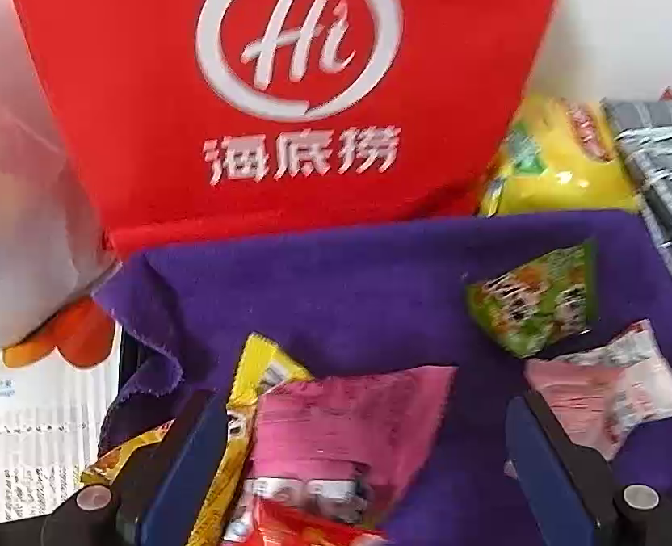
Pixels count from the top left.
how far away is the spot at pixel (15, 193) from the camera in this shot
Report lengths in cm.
It's about 22.1 cm away.
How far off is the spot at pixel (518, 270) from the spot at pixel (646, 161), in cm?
It's about 13.7 cm.
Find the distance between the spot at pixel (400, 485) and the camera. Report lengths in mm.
About 197 mm from the camera.
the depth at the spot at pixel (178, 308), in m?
Estimated at 0.276 m.
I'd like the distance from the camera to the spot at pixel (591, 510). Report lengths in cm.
Around 6.7 cm.
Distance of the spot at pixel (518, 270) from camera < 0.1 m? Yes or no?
No
